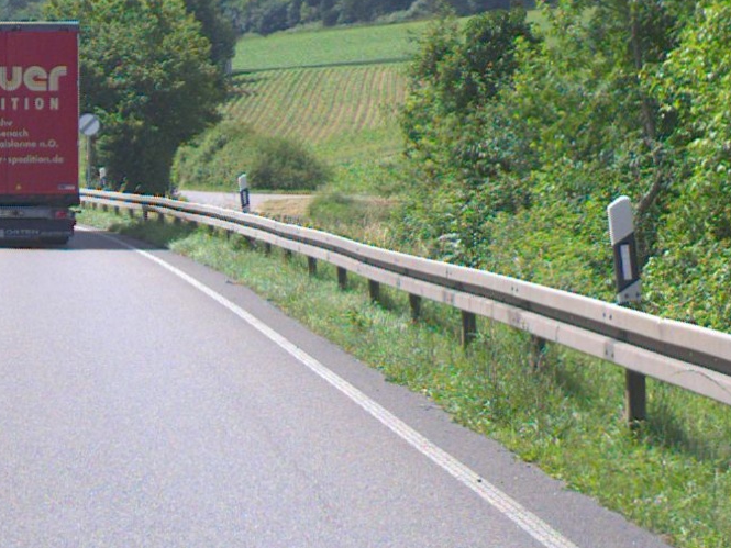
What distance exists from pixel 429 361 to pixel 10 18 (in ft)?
125

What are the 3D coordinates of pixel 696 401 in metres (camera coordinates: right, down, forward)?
(1.71, 0.65, 19.64)

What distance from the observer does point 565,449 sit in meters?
19.4

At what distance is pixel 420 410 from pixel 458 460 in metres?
3.86

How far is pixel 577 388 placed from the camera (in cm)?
2241

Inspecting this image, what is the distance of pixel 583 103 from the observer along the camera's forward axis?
50.3 metres

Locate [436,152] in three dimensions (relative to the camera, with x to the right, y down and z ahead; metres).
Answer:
(1.20, -2.03, 63.45)

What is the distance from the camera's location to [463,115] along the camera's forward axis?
2451 inches

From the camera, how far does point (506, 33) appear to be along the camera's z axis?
61.5m

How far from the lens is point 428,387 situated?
84.5ft

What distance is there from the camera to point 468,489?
17.6 meters

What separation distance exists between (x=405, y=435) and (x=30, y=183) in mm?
44383

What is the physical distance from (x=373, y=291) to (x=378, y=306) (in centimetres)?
350

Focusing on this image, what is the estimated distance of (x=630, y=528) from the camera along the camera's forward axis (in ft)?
52.3

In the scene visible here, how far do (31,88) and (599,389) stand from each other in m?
42.5

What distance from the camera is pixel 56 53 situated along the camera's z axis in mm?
64913

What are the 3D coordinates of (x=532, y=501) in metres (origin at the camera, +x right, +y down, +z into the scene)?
(0.75, 1.02, 17.10)
